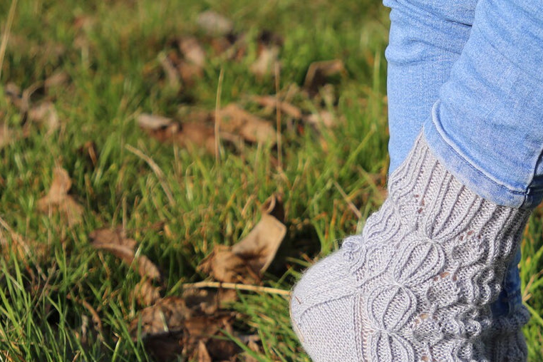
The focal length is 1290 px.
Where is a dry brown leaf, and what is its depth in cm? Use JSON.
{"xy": [249, 249], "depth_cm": 113.8}
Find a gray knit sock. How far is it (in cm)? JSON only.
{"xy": [420, 351], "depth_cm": 84.8}
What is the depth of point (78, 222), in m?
1.142
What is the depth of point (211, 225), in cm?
115.7
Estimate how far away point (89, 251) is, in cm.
110.1
